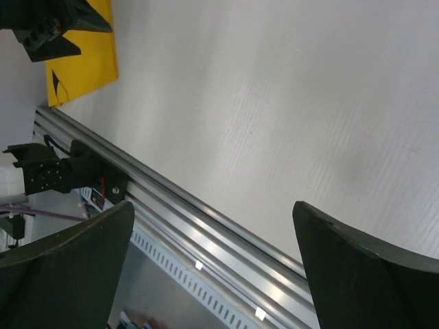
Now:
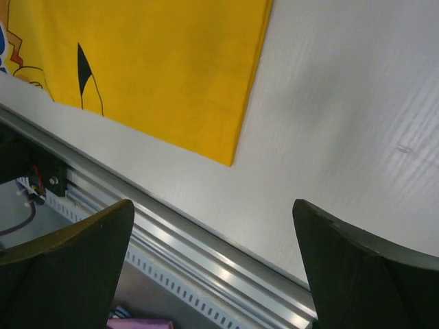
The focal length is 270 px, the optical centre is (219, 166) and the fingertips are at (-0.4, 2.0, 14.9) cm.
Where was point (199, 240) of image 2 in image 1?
[250, 254]
